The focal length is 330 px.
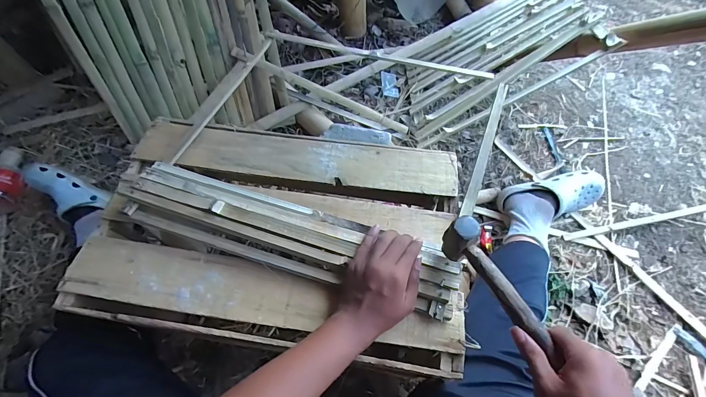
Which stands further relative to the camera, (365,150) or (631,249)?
(631,249)

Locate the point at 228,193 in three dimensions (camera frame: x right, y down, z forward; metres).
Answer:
(-0.199, -0.008, 0.521)

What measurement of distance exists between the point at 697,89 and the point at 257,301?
65.01 inches

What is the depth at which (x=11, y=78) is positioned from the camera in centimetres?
94.9

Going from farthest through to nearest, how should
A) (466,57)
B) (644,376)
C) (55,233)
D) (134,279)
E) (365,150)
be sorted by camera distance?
(466,57), (55,233), (644,376), (365,150), (134,279)

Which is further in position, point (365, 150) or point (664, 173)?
point (664, 173)

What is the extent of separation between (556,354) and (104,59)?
1086 mm

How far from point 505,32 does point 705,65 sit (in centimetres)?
94.1

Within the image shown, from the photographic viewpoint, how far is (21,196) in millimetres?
841

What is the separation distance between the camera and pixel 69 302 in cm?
47.7

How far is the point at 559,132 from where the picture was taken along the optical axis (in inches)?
41.72

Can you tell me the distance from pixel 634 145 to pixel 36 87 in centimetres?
185.6

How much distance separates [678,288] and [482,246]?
0.509 meters

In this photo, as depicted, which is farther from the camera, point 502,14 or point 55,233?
point 502,14

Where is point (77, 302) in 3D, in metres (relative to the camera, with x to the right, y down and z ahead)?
(-0.408, 0.154, 0.482)

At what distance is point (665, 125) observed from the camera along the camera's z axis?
109.5 cm

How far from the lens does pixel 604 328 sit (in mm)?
795

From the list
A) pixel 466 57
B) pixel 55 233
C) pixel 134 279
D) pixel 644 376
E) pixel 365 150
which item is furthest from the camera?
pixel 466 57

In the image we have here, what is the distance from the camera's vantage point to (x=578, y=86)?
3.833ft

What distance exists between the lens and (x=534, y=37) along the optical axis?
33.34 inches

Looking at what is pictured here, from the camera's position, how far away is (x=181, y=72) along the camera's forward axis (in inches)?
34.22

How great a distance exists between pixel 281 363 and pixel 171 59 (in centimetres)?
82.4

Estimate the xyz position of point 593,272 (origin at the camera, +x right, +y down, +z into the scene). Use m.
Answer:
(0.631, 0.194, 0.854)
